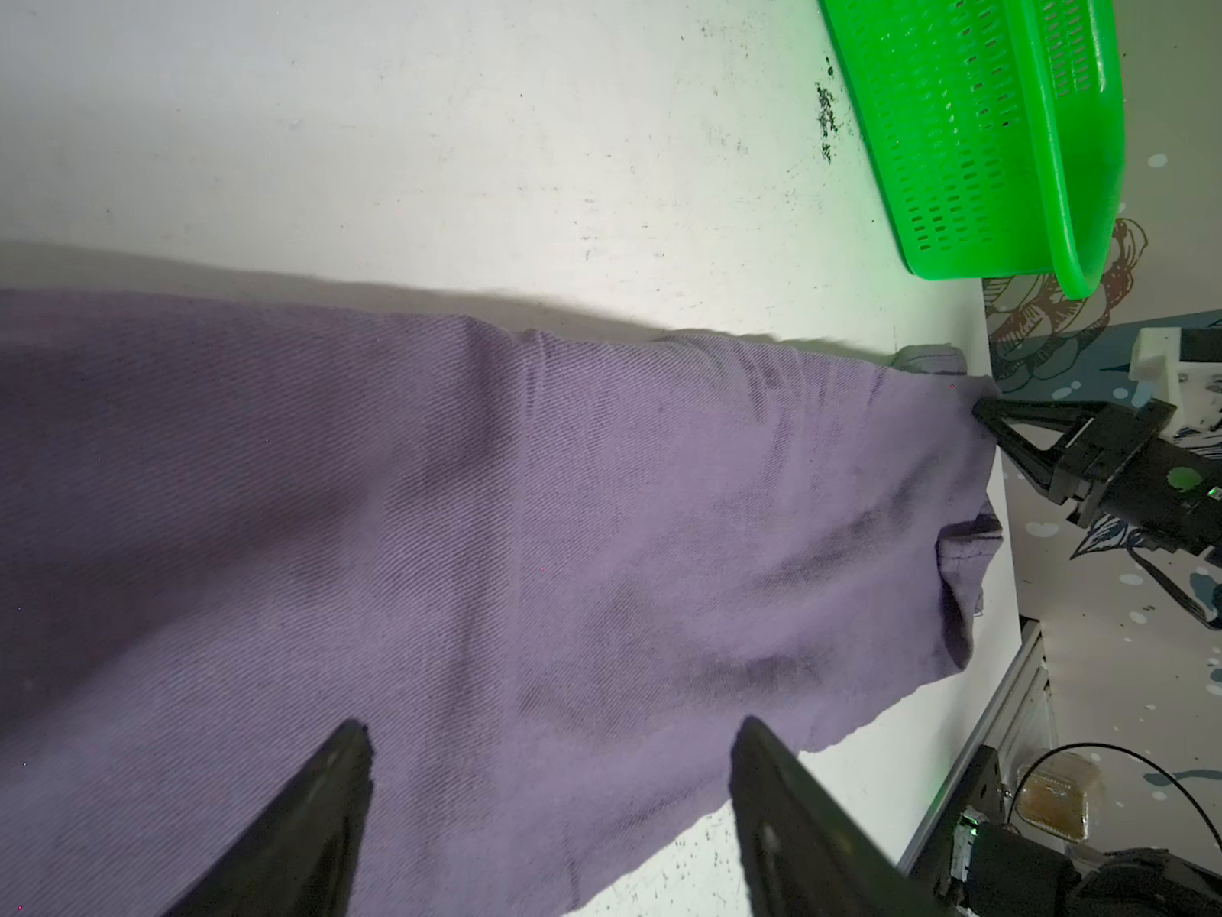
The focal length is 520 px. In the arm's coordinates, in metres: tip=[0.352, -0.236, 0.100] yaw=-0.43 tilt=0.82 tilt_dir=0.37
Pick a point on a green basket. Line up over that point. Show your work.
Green basket: pixel (986, 84)
Going straight down, the gripper lands at: (416, 656)
Offset right in the picture ≈ 0.310 m
Offset up in the picture ≈ 0.262 m
Picture right, in the arm's axes = (cos(yaw), sin(yaw)) = (cos(-0.43), sin(-0.43)) = (0.909, -0.417)
Picture up, in the arm's axes = (-sin(yaw), cos(yaw)) = (0.417, 0.909)
Move = offset right * picture right + offset up * picture up = 0.310 * (0.909, -0.417) + 0.262 * (0.417, 0.909) = (0.391, 0.109) m
Target = tip + move = (0.352, -0.236) + (0.391, 0.109) = (0.743, -0.127) m
Distance to move = sqrt(0.391^2 + 0.109^2) = 0.406 m
Lined up before the move (within 0.02 m)? 0.406 >= 0.02, so no
